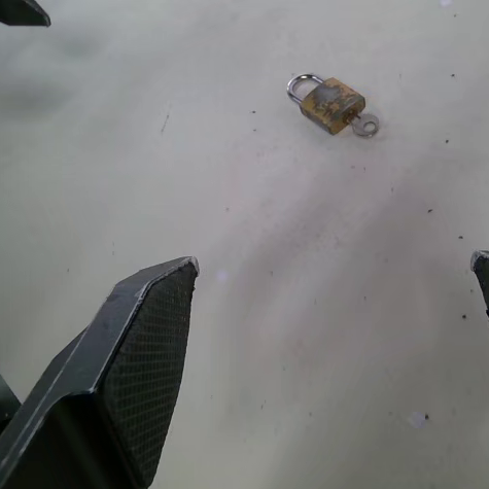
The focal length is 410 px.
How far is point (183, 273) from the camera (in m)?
0.094
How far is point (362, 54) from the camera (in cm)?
19.5
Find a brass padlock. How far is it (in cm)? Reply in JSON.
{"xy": [333, 104], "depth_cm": 18.0}
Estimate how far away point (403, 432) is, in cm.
11.8
